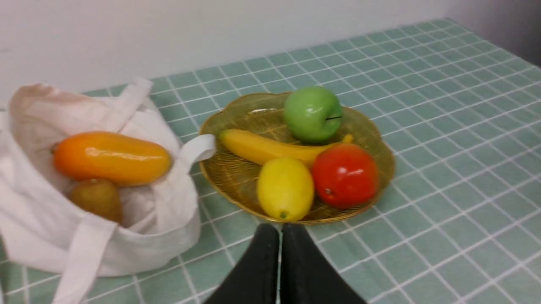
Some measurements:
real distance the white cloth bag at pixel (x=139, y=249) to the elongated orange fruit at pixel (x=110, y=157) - 11.8 centimeters
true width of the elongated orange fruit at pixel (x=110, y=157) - 5.0 centimeters
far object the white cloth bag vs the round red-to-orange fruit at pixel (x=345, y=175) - the round red-to-orange fruit
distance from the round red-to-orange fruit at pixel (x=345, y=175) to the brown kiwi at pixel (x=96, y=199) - 25.5 centimeters
